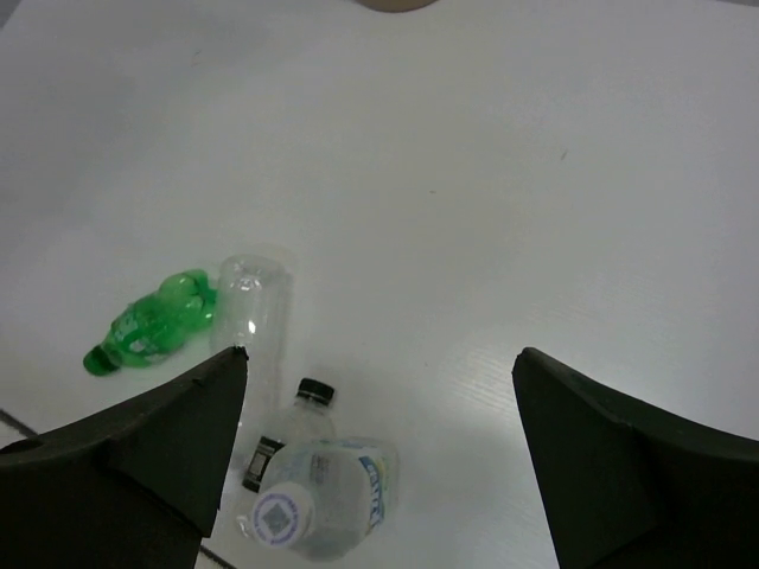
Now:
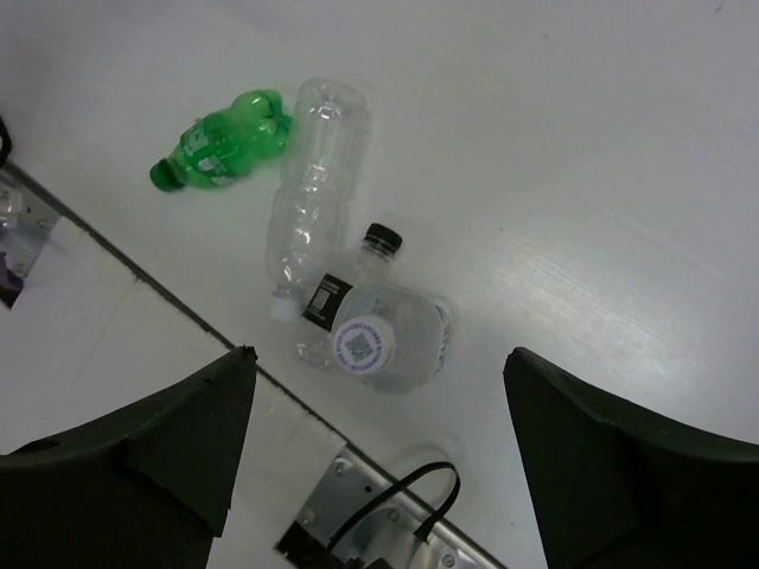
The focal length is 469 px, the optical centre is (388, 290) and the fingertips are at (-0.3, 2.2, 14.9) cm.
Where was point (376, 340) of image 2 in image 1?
[292, 508]
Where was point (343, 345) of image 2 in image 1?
[260, 519]
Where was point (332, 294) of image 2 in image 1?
[268, 457]
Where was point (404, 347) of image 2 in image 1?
[326, 510]
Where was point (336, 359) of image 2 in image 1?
[256, 535]
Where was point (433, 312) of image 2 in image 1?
[355, 465]
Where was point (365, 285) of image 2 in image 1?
[295, 445]
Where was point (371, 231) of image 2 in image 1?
[302, 387]
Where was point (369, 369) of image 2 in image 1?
[288, 541]
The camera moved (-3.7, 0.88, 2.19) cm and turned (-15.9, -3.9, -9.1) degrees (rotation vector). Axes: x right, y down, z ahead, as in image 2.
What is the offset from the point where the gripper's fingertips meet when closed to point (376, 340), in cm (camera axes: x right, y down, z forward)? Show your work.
Match in image 1: (292, 508)
Lens distortion: small
Corrected for the turn = (292, 508) rotated by (15.9, 3.9, 9.1) degrees = (311, 350)
Shift in x = 311 − 376 = -65 px
Pixels from centre = 311 − 388 = -77 px
Depth = (focal length × move right − pixels from centre × move ahead) ÷ shift = (469 × (-3.7) − (-77) × 2.19) ÷ (-65) = (-1735.3 − (-168.63)) ÷ (-65) = -1566.67 ÷ (-65) = 24.1 cm
Right of the camera = (x − centre x) × depth ÷ focal length = (376 − 388) × 24.1 ÷ 469 = -0.6 cm
Down from the camera = (y − centre y) × depth ÷ focal length = (340 − 290) × 24.1 ÷ 469 = 2.6 cm
From the fingertips = (right, down, depth) − fingertips = (-0.6, 2.6, 24.1) − (-0.3, 2.2, 14.9) = (-0.3, 0.4, 9.2) cm
Between the fingers? no
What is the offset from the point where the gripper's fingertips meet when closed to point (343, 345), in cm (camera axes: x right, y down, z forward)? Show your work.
Match in image 1: (260, 519)
Lens distortion: small
Corrected for the turn = (260, 519) rotated by (15.9, 3.9, 9.1) degrees = (281, 354)
Shift in x = 281 − 343 = -62 px
Pixels from centre = 281 − 388 = -107 px
Depth = (focal length × move right − pixels from centre × move ahead) ÷ shift = (469 × (-3.7) − (-107) × 2.19) ÷ (-62) = (-1735.3 − (-234.33)) ÷ (-62) = -1500.97 ÷ (-62) = 24.2 cm
Right of the camera = (x − centre x) × depth ÷ focal length = (343 − 388) × 24.2 ÷ 469 = -2.3 cm
Down from the camera = (y − centre y) × depth ÷ focal length = (345 − 290) × 24.2 ÷ 469 = 2.8 cm
From the fingertips = (right, down, depth) − fingertips = (-2.3, 2.8, 24.2) − (-0.3, 2.2, 14.9) = (-2.0, 0.6, 9.3) cm
Between the fingers? no
